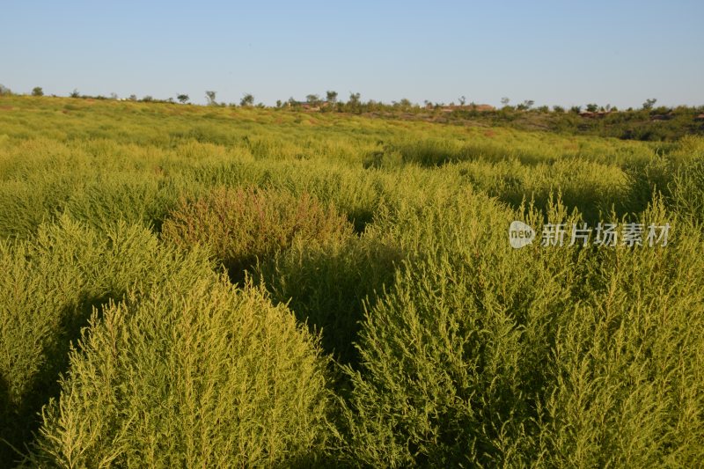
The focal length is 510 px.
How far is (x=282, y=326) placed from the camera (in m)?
2.94

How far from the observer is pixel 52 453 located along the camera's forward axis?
2145 mm

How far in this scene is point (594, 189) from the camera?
684cm

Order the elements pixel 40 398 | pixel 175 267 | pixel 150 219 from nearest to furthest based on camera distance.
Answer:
pixel 40 398 → pixel 175 267 → pixel 150 219

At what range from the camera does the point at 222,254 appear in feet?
17.9

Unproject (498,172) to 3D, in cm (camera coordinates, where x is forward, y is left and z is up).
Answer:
(951, -273, 116)

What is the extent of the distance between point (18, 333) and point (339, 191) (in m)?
4.93

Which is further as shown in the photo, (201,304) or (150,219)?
(150,219)

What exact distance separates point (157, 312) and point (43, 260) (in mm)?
1766

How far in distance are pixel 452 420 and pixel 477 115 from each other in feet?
177

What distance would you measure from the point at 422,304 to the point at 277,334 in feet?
2.76

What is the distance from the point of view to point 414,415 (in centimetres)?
265

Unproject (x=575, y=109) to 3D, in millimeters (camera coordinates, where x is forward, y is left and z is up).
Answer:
(53156, -23218, 13006)

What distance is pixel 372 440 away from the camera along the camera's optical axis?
2666mm

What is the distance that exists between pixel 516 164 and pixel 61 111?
30.5 m

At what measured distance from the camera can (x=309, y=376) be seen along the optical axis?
2914mm

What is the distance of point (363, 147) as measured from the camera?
16.5m

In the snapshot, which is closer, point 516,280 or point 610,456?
point 610,456

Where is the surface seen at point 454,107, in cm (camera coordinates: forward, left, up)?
(6275, -1260, 1557)

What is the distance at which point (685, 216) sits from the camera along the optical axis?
178 inches

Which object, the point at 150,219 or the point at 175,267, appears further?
the point at 150,219

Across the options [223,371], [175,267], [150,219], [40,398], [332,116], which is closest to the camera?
[223,371]

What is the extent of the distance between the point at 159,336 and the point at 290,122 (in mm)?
33731
